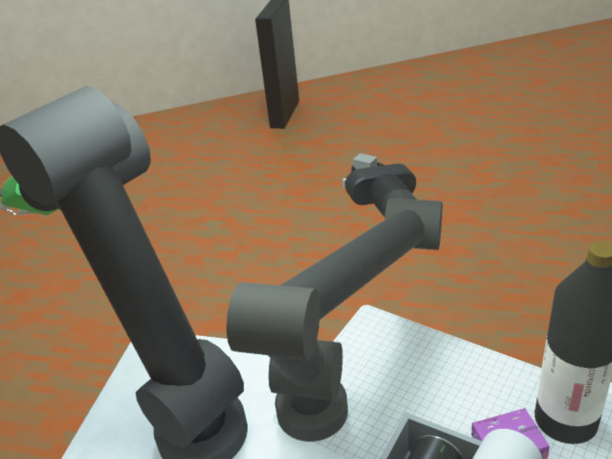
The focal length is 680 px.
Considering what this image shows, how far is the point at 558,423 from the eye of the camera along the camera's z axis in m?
0.932

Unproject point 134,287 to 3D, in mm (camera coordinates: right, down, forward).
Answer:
(-212, 71, 847)

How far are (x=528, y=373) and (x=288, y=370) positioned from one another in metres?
0.411

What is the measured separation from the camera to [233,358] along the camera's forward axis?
3.725 feet

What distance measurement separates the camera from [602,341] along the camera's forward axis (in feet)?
2.709

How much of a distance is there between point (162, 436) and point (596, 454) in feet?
1.976

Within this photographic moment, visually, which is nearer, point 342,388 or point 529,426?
point 529,426

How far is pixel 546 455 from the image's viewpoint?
927 millimetres

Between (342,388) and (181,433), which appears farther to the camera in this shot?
(342,388)

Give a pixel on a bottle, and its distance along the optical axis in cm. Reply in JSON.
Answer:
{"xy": [581, 348], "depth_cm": 83.8}

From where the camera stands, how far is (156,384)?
910 mm

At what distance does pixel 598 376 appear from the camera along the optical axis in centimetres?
86.4

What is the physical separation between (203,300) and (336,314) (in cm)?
47.9

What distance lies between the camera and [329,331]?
2240 mm

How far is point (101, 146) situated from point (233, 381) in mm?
370

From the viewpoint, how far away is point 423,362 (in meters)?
1.090

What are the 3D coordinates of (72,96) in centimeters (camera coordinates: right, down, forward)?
(-27.0, -15.4, 79.6)

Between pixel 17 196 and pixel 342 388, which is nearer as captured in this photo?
pixel 17 196
